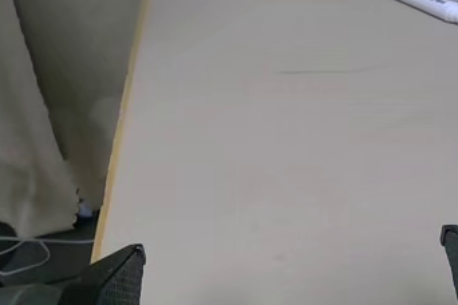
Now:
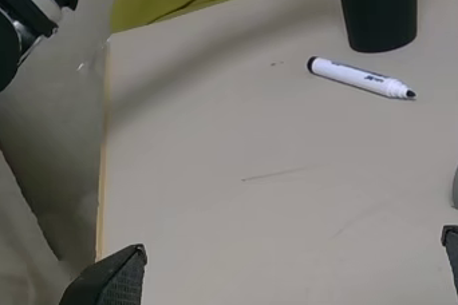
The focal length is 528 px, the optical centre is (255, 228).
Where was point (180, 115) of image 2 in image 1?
[224, 5]
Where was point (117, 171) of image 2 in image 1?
[151, 47]
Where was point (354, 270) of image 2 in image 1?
[387, 169]
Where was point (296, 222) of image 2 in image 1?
[333, 118]
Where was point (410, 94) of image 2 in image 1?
out of view
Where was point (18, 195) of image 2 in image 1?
[34, 84]
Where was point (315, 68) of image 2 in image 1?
out of view
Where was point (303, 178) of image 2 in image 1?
[346, 81]
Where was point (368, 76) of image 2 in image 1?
out of view
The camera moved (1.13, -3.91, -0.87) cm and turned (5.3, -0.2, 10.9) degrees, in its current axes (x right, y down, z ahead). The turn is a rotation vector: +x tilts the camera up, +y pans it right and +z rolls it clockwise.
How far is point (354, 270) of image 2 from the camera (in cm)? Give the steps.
Same point in image 1: (387, 169)
Lens distortion: small
With the camera's turn undone = (387, 169) rotated by (-5.3, 0.2, -10.9) degrees = (379, 194)
Disparity in y = 194 - 270 = -76 px
Pixels from centre = 194 - 228 = -34 px
Depth = (focal length * move down - pixels from centre * move ahead) / disparity = (528 * (-3.91) - (-34) * (-0.87)) / (-76) = (-2064.48 - 29.58) / (-76) = -2094.06 / (-76) = 27.6 cm
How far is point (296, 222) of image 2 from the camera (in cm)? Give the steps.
Same point in image 1: (333, 118)
Lens distortion: small
With the camera's turn undone = (333, 118) rotated by (-5.3, 0.2, -10.9) degrees = (316, 155)
Disparity in y = 155 - 222 = -67 px
Pixels from centre = 155 - 228 = -73 px
Depth = (focal length * move down - pixels from centre * move ahead) / disparity = (528 * (-3.91) - (-73) * (-0.87)) / (-67) = (-2064.48 - 63.51) / (-67) = -2127.99 / (-67) = 31.8 cm
